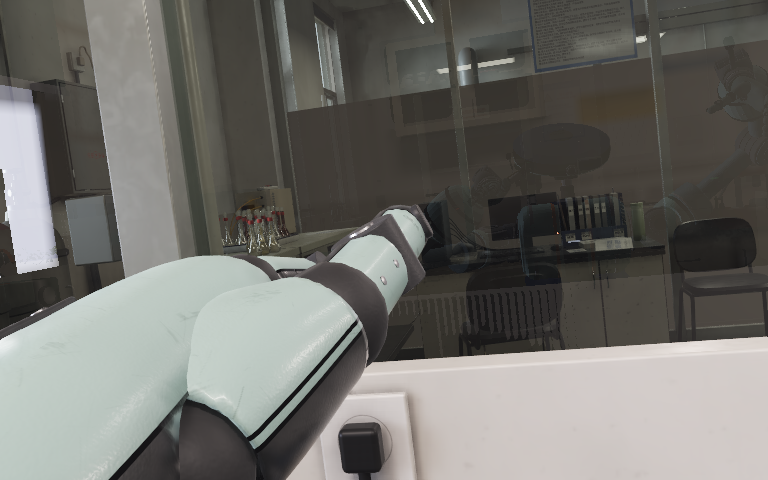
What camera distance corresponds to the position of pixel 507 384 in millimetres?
578

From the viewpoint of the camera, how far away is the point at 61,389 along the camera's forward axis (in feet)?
0.236

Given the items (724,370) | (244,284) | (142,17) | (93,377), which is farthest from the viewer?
(142,17)

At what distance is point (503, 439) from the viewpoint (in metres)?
0.583

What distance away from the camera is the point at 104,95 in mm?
809

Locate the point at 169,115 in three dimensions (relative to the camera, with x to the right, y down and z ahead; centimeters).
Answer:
(-26.2, -15.2, 81.8)

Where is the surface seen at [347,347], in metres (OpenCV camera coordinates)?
(-0.006, 0.018, 0.112)

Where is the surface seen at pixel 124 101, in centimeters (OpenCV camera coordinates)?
(-31.2, -16.6, 80.5)

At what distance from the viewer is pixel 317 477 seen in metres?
0.622

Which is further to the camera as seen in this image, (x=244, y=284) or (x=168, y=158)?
(x=168, y=158)

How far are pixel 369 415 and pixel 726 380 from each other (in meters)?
0.298

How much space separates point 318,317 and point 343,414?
0.513 m

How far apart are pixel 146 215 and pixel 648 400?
592mm

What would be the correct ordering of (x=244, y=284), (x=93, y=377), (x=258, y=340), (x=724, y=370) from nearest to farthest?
(x=93, y=377)
(x=258, y=340)
(x=244, y=284)
(x=724, y=370)

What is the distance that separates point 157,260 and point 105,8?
12.06 inches

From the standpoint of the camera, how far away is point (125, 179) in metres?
0.815

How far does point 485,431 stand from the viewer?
0.586m

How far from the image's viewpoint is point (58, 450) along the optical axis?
6.6 cm

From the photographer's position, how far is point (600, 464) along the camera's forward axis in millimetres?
569

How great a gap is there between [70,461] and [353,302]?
6.1 centimetres

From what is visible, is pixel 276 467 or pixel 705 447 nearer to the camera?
pixel 276 467

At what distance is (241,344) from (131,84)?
785 mm

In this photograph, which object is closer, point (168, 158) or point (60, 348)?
point (60, 348)
